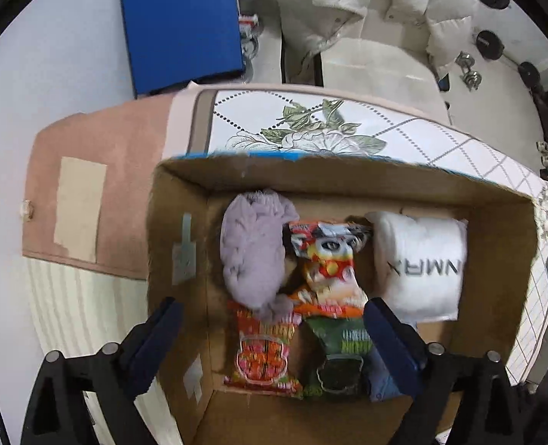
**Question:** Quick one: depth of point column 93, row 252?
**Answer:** 0.234 meters.

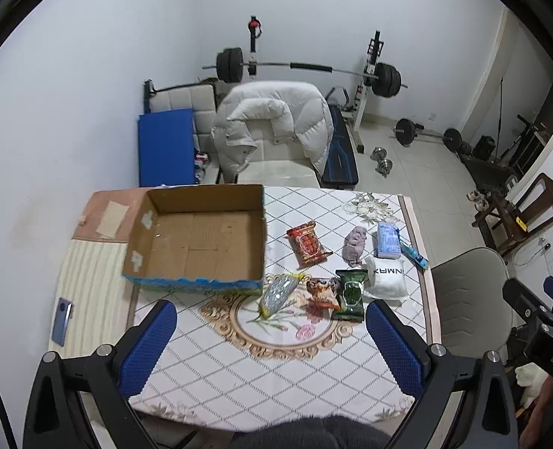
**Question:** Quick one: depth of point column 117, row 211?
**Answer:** 0.651 meters.

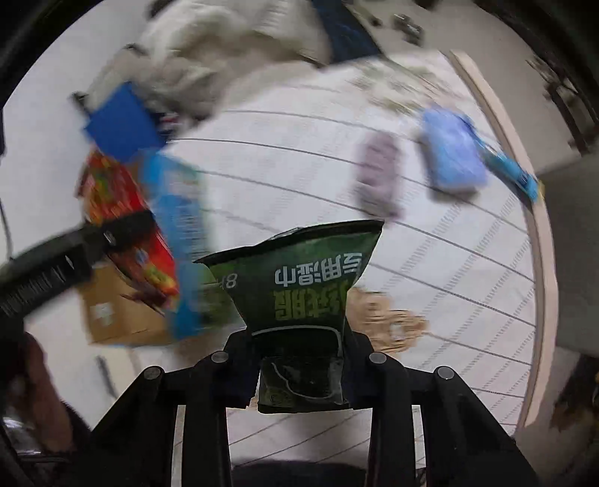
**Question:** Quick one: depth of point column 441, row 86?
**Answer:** 0.231 meters.

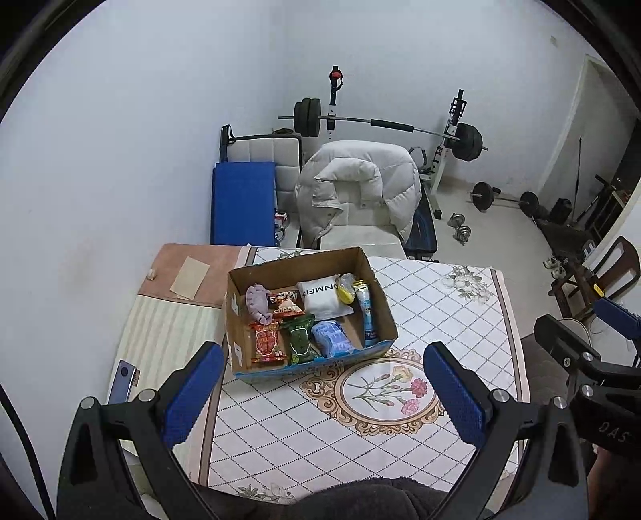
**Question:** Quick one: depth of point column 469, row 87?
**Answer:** 1.380 meters.

